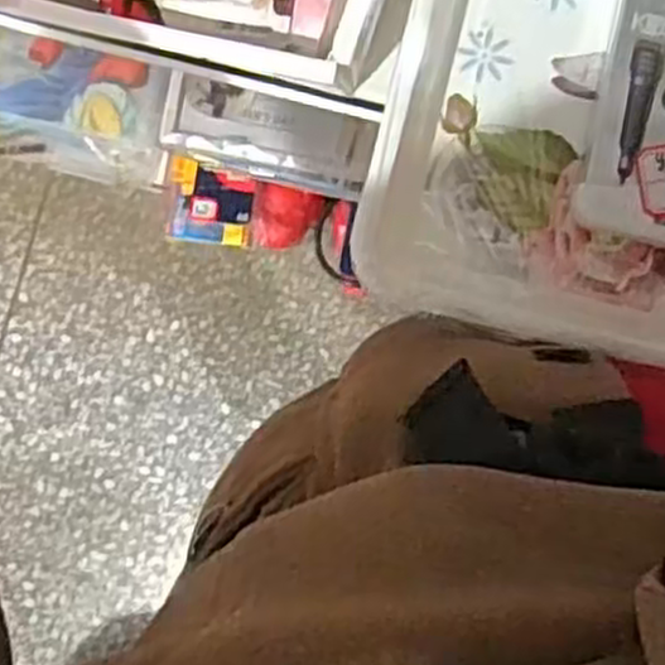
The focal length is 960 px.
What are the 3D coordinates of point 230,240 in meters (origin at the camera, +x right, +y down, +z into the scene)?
(-0.125, -0.117, 1.203)

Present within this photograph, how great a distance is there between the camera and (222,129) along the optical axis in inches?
30.45

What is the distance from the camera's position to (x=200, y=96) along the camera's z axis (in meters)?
0.783

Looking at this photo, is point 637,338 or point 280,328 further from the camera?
point 280,328

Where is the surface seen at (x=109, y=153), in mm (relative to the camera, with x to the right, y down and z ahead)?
(-189, -154, 827)

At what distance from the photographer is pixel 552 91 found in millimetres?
501

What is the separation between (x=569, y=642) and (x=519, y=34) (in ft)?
1.201

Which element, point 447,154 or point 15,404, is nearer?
point 447,154

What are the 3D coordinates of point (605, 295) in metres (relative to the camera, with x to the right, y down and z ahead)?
(0.146, -0.020, 0.503)

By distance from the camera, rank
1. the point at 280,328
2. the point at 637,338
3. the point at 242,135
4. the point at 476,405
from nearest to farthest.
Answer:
1. the point at 476,405
2. the point at 637,338
3. the point at 242,135
4. the point at 280,328

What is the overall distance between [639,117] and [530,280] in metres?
0.101

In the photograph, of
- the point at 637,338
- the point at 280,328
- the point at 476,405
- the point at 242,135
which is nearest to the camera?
the point at 476,405

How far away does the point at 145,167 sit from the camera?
0.835 m

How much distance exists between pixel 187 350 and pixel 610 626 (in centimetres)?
120.1

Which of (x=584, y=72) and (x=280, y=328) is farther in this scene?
(x=280, y=328)

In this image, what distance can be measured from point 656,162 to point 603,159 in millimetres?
26

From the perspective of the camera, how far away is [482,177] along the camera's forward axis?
1.658 ft

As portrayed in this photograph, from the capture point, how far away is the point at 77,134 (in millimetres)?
838

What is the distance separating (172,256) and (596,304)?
98.1 centimetres

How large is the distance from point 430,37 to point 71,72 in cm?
45.1

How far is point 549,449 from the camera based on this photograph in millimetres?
325

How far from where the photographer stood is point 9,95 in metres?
0.851

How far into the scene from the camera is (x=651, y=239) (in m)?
0.473
